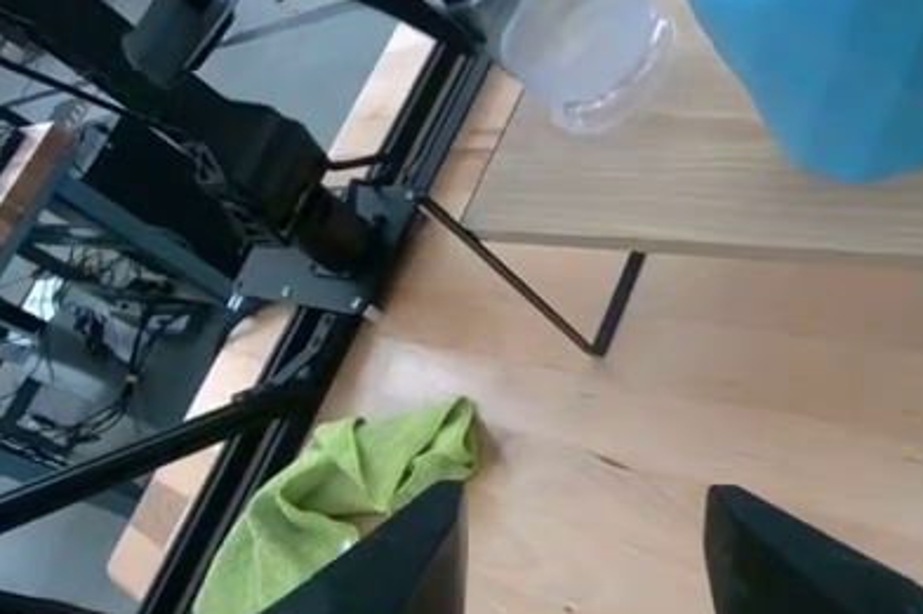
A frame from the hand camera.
> If the gripper shifted slightly left, as seen from its camera, would its distance to the blue mug near (851, 36) become larger or smaller?
larger
> Which way should a virtual pan shift the view, left or right, so that the blue mug near (851, 36) drifts toward the edge?
left
